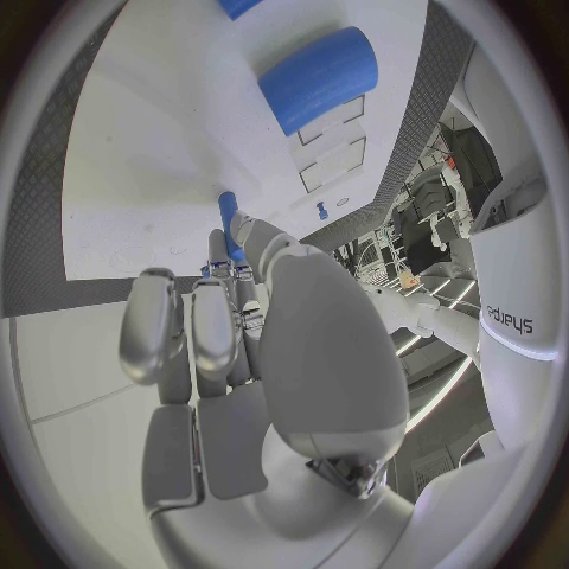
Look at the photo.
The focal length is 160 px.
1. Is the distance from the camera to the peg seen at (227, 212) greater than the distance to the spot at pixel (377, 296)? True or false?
False
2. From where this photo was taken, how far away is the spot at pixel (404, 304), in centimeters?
40.1 centimeters
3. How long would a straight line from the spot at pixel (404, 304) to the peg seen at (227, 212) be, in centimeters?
51.9 centimeters
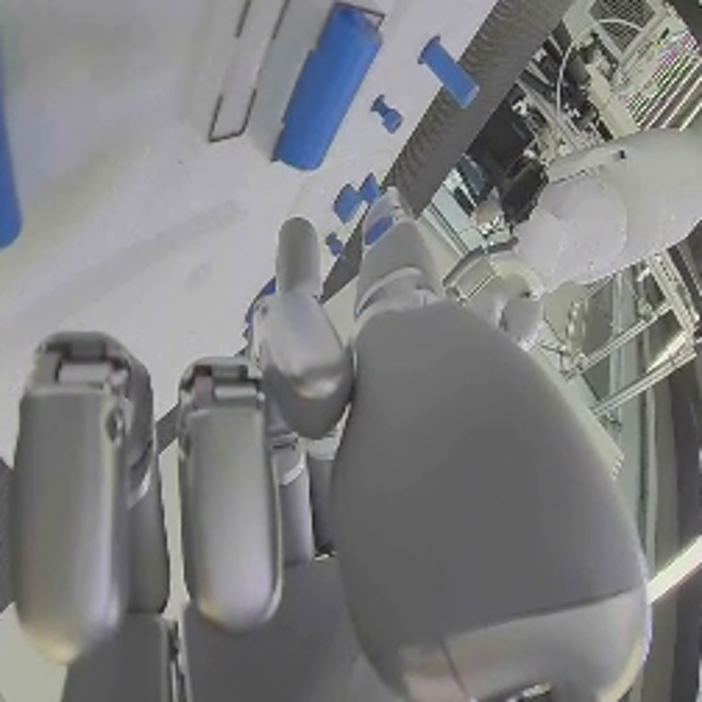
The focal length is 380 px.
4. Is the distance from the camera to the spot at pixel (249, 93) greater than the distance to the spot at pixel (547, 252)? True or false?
False
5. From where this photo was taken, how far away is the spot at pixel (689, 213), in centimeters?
30.1 centimeters
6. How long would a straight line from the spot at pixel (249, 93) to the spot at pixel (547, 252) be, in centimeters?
31.9 centimeters
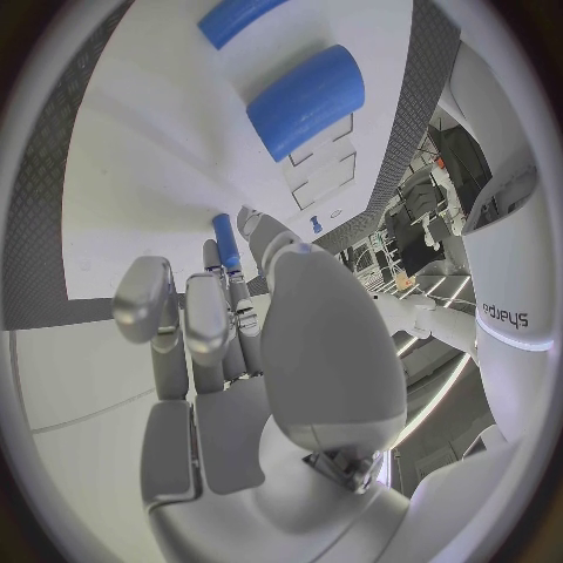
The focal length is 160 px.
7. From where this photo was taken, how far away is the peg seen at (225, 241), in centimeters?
12.7 centimeters
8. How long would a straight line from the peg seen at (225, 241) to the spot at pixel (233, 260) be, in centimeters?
1.5 centimeters
